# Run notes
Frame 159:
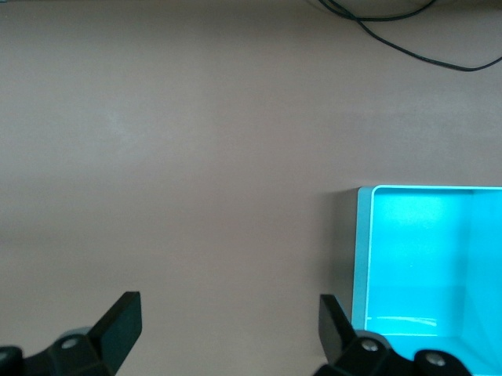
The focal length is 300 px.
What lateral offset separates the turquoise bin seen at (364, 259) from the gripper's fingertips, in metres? In the left-right direction, the turquoise bin seen at (364, 259) is displaced from the claw by 0.206 m to the right.
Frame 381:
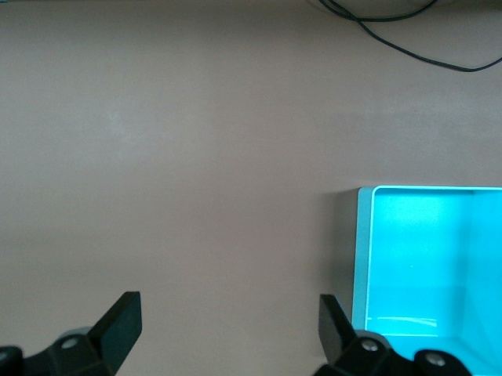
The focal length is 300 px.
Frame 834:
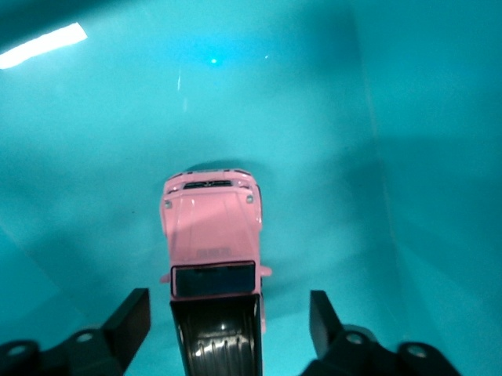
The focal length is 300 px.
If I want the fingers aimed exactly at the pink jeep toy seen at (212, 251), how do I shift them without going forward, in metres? Relative to where the gripper currently aims, the pink jeep toy seen at (212, 251) lies 0.010 m to the left and 0.030 m up.
